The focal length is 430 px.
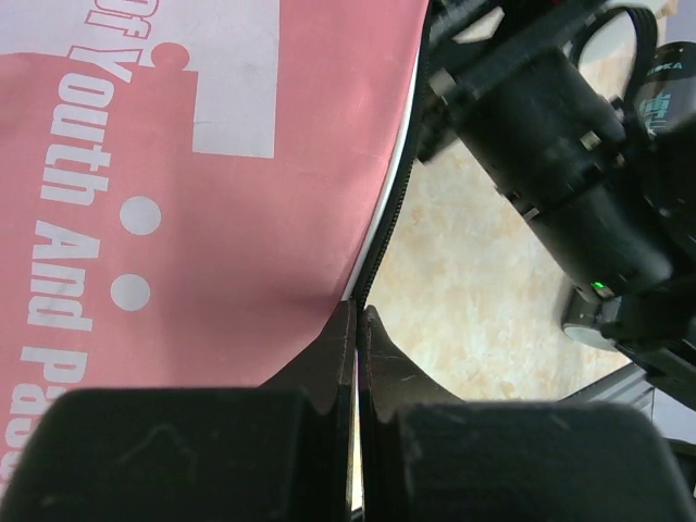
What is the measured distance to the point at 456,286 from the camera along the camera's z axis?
35.0 cm

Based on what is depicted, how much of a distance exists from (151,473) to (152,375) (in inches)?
4.99

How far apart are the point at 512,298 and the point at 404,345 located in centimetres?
14.9

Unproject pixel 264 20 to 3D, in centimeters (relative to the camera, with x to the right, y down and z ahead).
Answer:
(-3.1, -8.4, 14.7)

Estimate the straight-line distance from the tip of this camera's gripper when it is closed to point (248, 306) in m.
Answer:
0.04

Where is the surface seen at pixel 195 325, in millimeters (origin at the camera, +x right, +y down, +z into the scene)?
(-54, 22, 145)

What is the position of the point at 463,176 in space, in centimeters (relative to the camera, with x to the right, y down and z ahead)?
(8.9, -6.9, 34.4)

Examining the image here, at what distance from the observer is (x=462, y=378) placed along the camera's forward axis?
0.37 m

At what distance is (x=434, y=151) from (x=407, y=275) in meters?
0.11

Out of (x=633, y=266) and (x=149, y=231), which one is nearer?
(x=149, y=231)

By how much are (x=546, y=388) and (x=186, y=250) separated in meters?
0.45

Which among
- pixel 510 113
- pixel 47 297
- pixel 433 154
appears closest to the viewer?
pixel 47 297

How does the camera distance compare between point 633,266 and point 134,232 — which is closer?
point 134,232

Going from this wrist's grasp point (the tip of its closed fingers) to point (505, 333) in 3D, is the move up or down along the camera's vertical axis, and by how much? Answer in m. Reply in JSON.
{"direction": "down", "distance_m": 0.049}

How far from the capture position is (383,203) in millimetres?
146

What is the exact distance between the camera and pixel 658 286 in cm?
17.4

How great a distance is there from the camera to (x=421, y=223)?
0.32 metres

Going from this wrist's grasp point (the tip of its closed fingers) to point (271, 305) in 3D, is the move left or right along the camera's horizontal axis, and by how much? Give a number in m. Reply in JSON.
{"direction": "left", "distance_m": 0.029}

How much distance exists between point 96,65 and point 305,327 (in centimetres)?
11.3

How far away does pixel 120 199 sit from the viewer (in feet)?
0.46

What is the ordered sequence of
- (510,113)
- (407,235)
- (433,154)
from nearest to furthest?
(510,113) → (433,154) → (407,235)

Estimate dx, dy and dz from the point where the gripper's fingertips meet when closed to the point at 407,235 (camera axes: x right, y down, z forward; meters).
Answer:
(0.038, -0.038, 0.159)

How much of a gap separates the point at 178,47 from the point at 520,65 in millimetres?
126

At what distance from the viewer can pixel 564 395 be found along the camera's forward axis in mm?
499

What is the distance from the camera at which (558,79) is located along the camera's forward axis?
166mm

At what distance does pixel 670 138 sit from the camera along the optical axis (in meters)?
0.14
